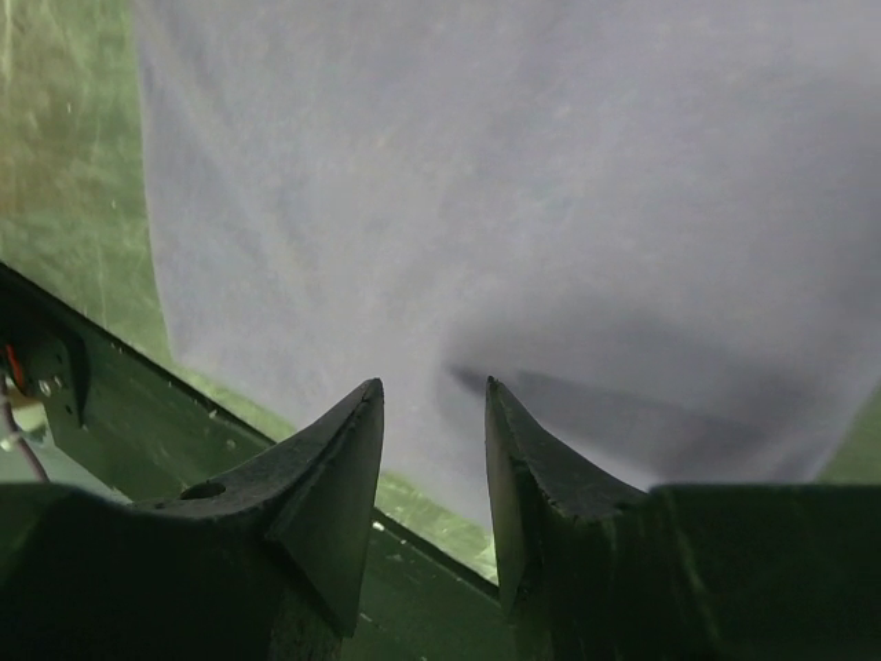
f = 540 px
Input: If you want to line up with the cloth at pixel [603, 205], is it a left or a right move?
Output: right
Input: How far ahead, along the approach direction, is the cloth from the gripper fingers?
Output: approximately 3.6 cm
